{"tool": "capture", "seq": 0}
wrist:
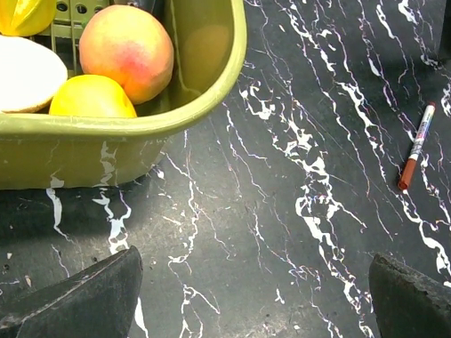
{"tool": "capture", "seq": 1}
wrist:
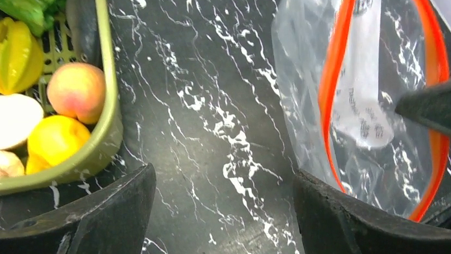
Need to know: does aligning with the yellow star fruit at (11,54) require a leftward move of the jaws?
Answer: yes
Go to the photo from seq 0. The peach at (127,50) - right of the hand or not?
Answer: no
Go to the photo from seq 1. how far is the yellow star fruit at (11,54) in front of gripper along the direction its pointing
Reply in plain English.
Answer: Depth-wise, along the approach, the yellow star fruit at (11,54) lies in front of the fingers by 207 millimeters.
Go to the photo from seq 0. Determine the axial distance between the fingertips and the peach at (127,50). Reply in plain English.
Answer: Projected onto the approach axis, the distance from the fingertips to the peach at (127,50) comes to 184 millimeters.
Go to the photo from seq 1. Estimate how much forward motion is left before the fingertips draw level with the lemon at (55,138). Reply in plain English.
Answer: The approach-axis offset between the TCP and the lemon at (55,138) is 107 millimeters.
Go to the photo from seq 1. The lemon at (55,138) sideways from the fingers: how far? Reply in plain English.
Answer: Measured sideways from the fingers, the position of the lemon at (55,138) is 180 millimeters to the left.
